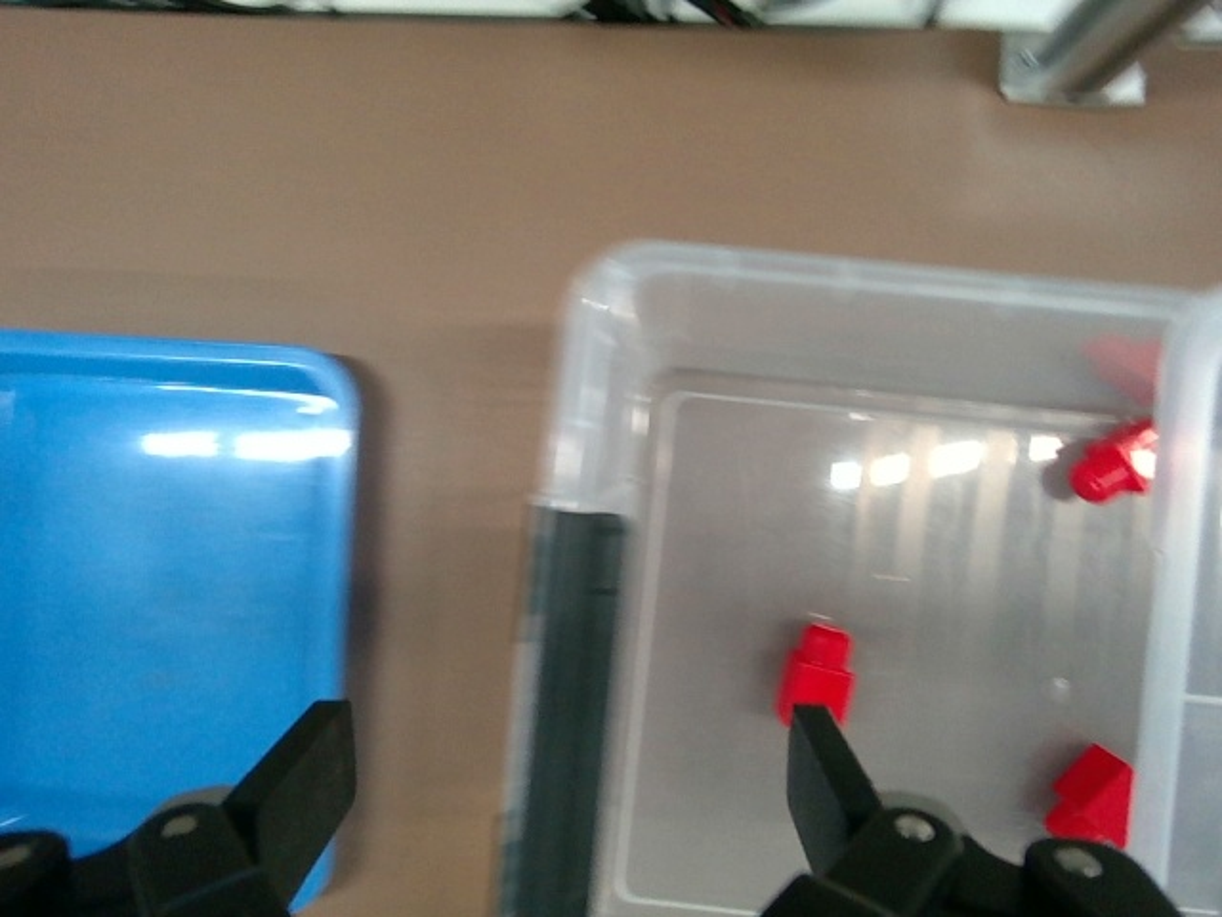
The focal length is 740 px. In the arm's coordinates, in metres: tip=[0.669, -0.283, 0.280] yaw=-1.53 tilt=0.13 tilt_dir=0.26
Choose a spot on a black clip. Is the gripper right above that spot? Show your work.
Black clip: pixel (568, 709)
Where the gripper would land: (598, 644)
Error right in the image ≈ -0.012 m
Error up in the image ≈ -0.025 m
Image right, in the arm's axes = (cos(yaw), sin(yaw)) = (cos(-1.53), sin(-1.53)) = (0.041, -0.999)
Image up, in the arm's axes = (-sin(yaw), cos(yaw)) = (0.999, 0.041)
Move = error right · image right + error up · image up = -0.012 · (0.041, -0.999) + (-0.025) · (0.999, 0.041) = (-0.025, 0.011) m
Goal = tip + move = (0.669, -0.283) + (-0.025, 0.011) = (0.644, -0.272) m
Distance to move = √((-0.025)² + 0.011²) = 0.027 m
Lined up (within 0.02 m)? 0.027 ≥ 0.02, so no
